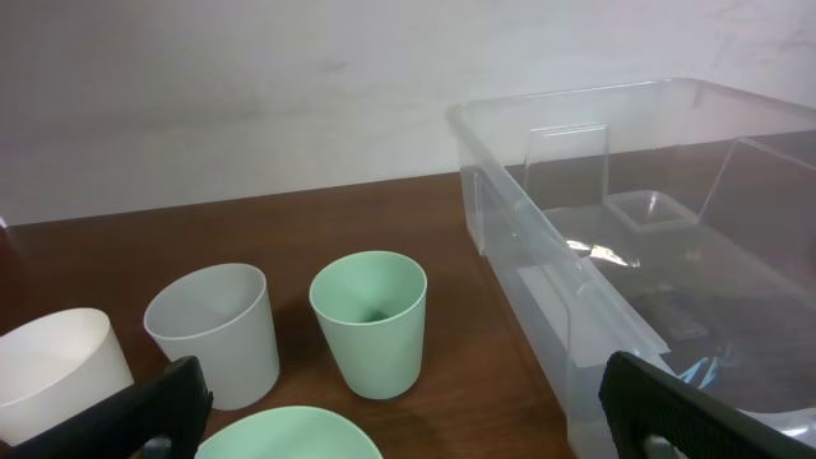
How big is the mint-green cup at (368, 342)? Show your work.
Real size ~ 10.1 cm
Edges: (368, 251), (368, 397)
Apparent size = 397 - 251 = 146 px
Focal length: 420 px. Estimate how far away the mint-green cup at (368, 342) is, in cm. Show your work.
Depth = focal length * real size / apparent size = 420 * 10.1 / 146 = 29.1 cm
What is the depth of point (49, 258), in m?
0.52
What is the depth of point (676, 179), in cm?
43.7
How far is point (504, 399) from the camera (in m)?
0.28
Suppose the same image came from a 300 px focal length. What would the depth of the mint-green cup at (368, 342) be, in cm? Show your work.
Depth = focal length * real size / apparent size = 300 * 10.1 / 146 = 20.8 cm
